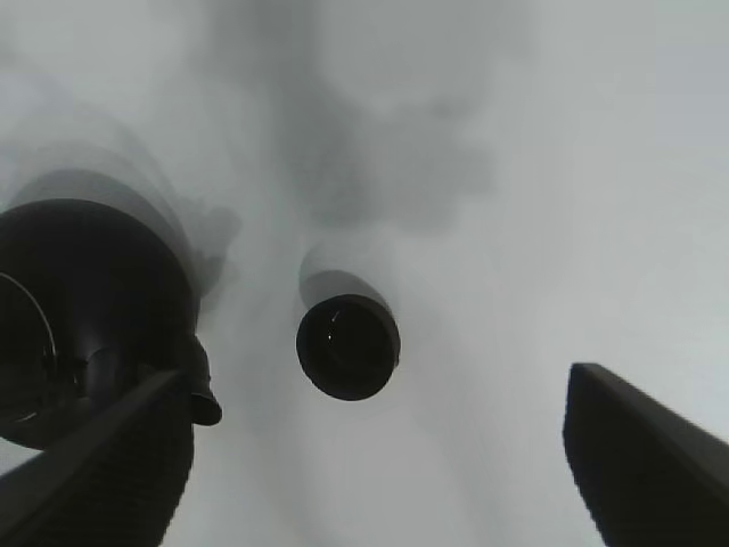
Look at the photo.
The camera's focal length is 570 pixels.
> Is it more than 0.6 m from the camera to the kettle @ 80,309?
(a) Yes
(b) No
(b)
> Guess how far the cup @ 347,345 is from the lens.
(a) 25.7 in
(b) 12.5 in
(b)
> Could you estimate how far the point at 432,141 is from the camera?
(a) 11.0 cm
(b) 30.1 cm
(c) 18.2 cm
(b)
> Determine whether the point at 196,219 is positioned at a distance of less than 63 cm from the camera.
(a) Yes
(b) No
(a)
